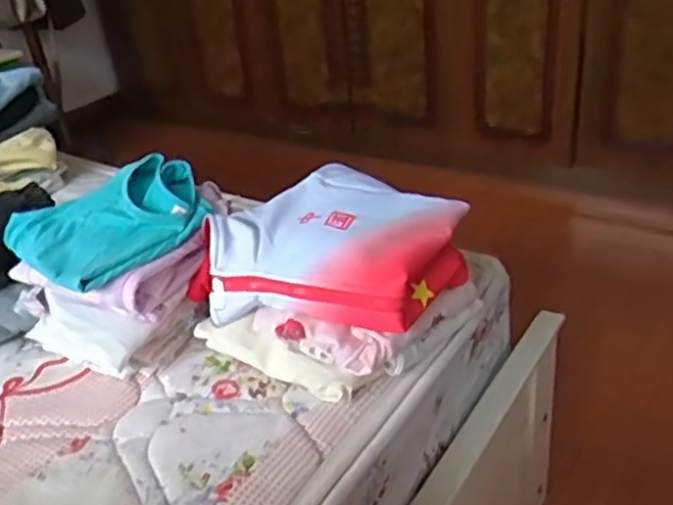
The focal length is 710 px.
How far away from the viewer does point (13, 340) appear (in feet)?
2.731

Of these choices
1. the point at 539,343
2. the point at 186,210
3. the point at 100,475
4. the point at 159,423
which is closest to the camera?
the point at 100,475

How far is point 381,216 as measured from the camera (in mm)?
814

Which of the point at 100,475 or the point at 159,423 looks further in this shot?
the point at 159,423

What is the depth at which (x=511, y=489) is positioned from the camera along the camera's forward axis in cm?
119.3

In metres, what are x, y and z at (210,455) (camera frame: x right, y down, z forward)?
(-0.119, 0.193, 0.674)

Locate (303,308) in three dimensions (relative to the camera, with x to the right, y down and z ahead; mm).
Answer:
(-34, 58, 740)

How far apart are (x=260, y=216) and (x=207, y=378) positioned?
191 millimetres

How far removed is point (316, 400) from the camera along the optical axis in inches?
28.72

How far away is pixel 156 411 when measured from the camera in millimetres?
725

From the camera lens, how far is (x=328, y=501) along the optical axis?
0.619 m

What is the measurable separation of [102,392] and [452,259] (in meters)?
0.413

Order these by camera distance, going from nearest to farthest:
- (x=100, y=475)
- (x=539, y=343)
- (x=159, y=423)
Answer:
(x=100, y=475), (x=159, y=423), (x=539, y=343)

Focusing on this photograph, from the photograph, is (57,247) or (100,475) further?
(57,247)

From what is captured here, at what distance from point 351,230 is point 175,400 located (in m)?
0.260

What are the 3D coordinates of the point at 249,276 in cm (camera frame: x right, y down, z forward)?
(-9.2, 2.6, 75.4)

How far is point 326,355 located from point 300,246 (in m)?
0.118

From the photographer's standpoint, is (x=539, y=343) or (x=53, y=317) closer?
(x=53, y=317)

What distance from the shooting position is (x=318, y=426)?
699 mm

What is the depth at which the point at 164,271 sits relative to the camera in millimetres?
765

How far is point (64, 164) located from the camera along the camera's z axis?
4.303 ft

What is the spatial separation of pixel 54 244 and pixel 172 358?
179mm

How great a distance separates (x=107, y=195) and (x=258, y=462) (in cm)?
37.3
